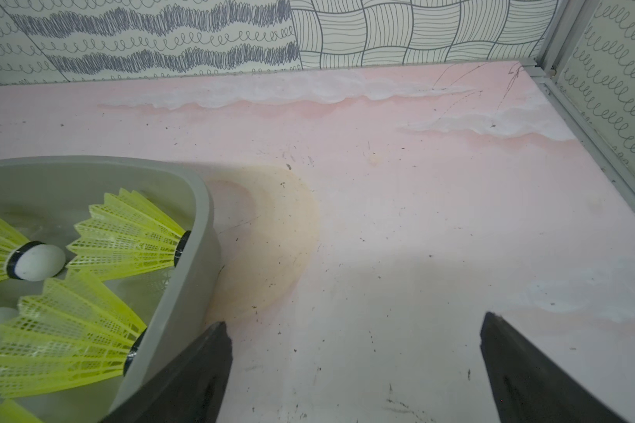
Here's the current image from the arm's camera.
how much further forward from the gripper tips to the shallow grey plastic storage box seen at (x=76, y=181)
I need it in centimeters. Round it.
Depth-wise, along the approach, the shallow grey plastic storage box seen at (x=76, y=181) lies in front of the fingers by 13 centimeters.
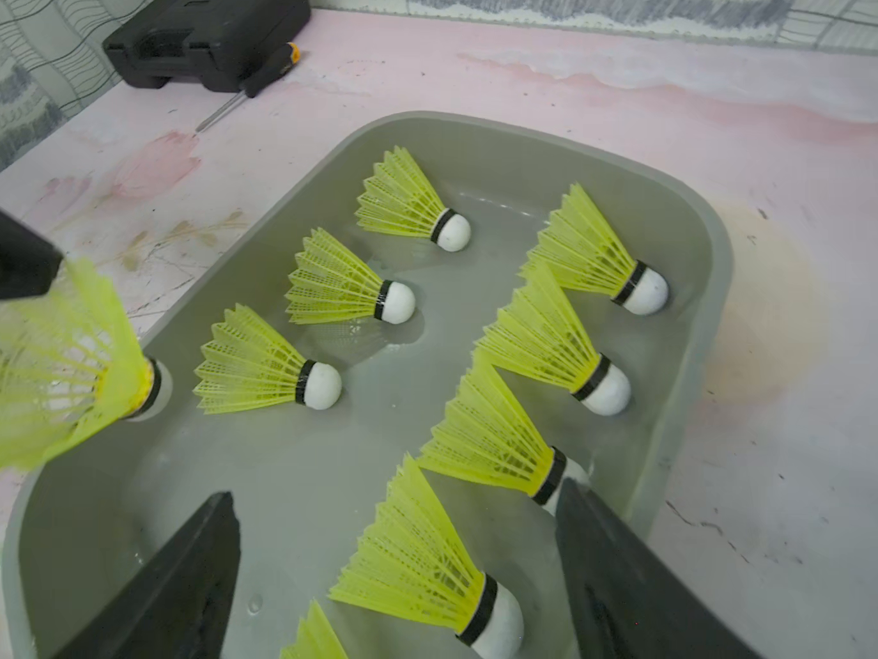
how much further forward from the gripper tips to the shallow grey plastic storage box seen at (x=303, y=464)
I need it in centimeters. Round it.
Depth-wise, along the approach, the shallow grey plastic storage box seen at (x=303, y=464) lies in front of the fingers by 12 centimeters.
